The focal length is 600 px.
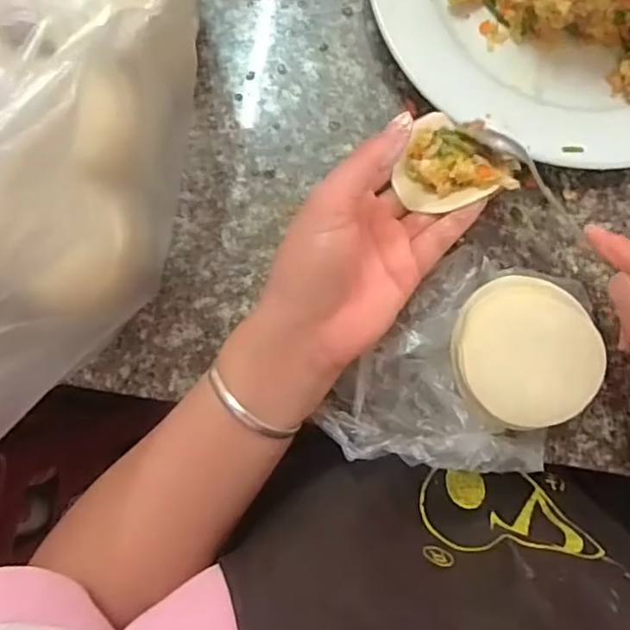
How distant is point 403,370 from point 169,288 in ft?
0.481

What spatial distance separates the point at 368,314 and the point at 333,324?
0.94 inches

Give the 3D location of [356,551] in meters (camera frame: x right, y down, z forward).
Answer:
(0.019, 0.109, 0.276)

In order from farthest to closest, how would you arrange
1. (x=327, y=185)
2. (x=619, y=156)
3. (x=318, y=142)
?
(x=318, y=142)
(x=619, y=156)
(x=327, y=185)

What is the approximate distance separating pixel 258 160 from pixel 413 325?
0.444 ft

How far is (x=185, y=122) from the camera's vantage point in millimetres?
340

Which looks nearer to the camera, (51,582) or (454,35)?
(51,582)

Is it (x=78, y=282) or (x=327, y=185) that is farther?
(x=78, y=282)

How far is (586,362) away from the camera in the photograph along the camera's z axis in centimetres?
29.9

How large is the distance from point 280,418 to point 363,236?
10.1 cm

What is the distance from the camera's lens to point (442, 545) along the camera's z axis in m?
0.291

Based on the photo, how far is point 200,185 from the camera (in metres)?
0.361

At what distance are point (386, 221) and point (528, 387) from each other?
0.111 meters

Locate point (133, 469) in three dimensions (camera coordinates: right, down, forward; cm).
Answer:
(-9.0, 7.7, 29.8)

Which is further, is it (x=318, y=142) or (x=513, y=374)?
(x=318, y=142)

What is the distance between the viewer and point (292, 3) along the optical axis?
0.359m

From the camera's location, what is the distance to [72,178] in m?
0.268

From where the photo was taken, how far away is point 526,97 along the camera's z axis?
0.337m

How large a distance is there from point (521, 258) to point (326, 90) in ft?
0.497

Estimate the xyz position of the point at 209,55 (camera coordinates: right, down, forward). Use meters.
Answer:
(-0.064, -0.157, 0.363)

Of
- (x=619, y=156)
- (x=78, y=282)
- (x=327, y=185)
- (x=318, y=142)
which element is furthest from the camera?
(x=318, y=142)

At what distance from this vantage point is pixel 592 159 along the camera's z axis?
0.321m

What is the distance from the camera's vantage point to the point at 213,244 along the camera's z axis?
359 millimetres
